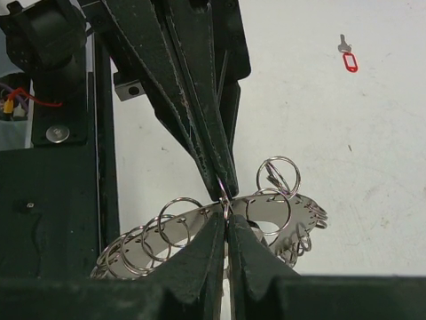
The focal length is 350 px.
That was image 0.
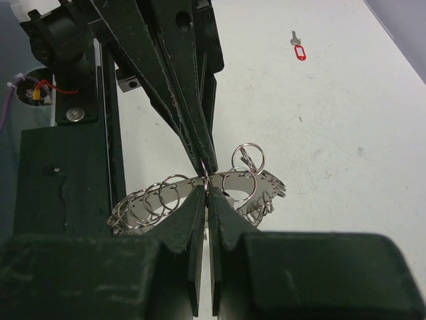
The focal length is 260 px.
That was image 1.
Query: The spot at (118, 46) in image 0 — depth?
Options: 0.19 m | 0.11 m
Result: 0.19 m
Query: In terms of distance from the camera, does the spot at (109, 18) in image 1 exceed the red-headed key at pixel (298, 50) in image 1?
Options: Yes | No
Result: No
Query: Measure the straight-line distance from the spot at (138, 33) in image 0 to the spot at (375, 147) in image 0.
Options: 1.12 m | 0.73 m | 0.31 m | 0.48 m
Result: 0.48 m
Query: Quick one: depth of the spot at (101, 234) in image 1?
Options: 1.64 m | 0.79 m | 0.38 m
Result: 0.38 m
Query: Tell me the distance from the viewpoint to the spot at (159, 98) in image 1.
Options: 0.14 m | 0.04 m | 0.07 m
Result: 0.14 m
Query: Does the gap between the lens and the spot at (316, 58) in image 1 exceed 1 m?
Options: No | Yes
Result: No
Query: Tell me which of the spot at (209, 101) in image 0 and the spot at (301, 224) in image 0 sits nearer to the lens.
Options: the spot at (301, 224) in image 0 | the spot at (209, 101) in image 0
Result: the spot at (209, 101) in image 0
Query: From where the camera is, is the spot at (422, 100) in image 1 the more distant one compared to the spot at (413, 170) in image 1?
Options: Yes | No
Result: Yes
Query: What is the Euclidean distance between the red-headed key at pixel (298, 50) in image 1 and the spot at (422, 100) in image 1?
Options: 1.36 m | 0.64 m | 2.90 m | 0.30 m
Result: 0.30 m
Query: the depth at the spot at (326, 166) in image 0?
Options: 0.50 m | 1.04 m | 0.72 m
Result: 0.50 m
